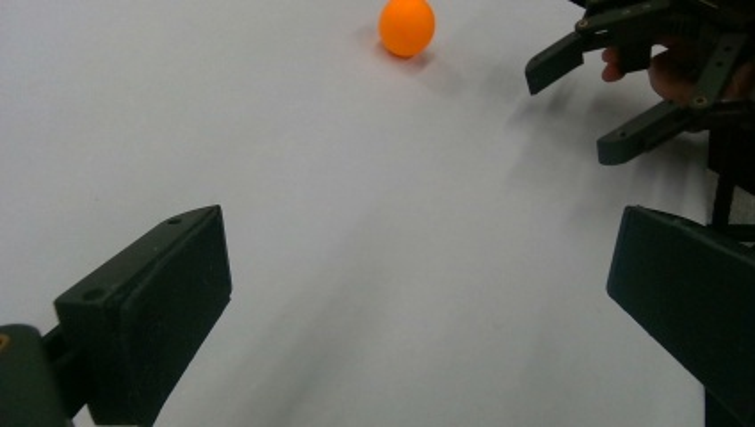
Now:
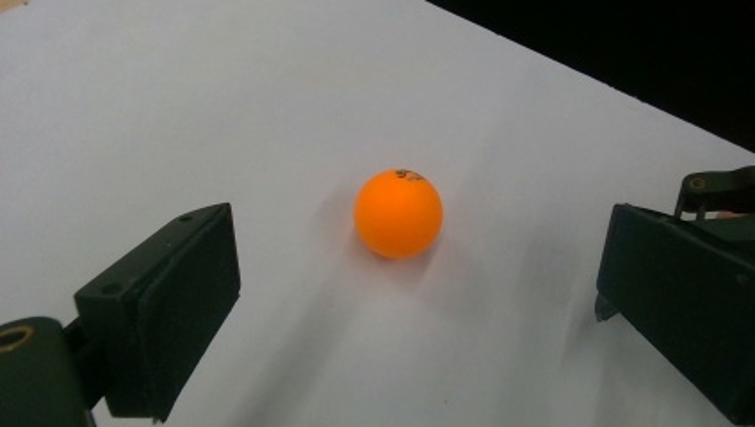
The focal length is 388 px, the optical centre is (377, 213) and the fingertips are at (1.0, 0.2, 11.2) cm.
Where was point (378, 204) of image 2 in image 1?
[395, 11]
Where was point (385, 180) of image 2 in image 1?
out of view
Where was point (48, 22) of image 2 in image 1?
out of view
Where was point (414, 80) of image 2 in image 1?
out of view
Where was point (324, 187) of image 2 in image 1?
[359, 23]
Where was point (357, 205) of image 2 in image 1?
[381, 18]
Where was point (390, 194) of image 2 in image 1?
[403, 5]
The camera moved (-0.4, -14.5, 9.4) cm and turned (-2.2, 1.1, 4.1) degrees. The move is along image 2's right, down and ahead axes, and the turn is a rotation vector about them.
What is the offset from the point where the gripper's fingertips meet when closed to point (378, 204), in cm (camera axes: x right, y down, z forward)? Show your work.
In image 1: (395, 11)
Lens distortion: small
Corrected for the turn = (395, 11) rotated by (2.2, -1.1, -4.1) degrees = (373, -9)
Parallax in y = -9 - 204 = -213 px
Pixels from centre = -9 - 213 = -222 px
Depth = (focal length × move down - pixels from centre × move ahead) / parallax = (388 × (-14.5) - (-222) × 9.4) / (-213) = (-5626 - (-2086.8)) / (-213) = -3539.2 / (-213) = 16.6 cm
Right of the camera = (x - centre x) × depth / focal length = (378 - 377) × 16.6 / 388 = 0.0 cm
Down from the camera = (y - centre y) × depth / focal length = (204 - 213) × 16.6 / 388 = -0.4 cm
Offset = (right, down, depth) - fingertips = (0.0, -0.4, 16.6) - (1.0, 0.2, 11.2) = (-1.0, -0.6, 5.4) cm
If I closed now, would that point be between the fingertips? no
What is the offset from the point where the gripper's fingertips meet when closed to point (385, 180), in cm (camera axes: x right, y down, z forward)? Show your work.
In image 1: out of view, so can't triangulate
Depth ≈ 16.6 cm
Right of the camera = (x - centre x) × depth / focal length = (385 - 377) × 16.6 / 388 = 0.3 cm
Down from the camera = (y - centre y) × depth / focal length = (180 - 213) × 16.6 / 388 = -1.4 cm
Offset = (right, down, depth) - fingertips = (0.3, -1.4, 16.6) - (1.0, 0.2, 11.2) = (-0.7, -1.6, 5.4) cm
If I closed now, would that point be between the fingertips? no
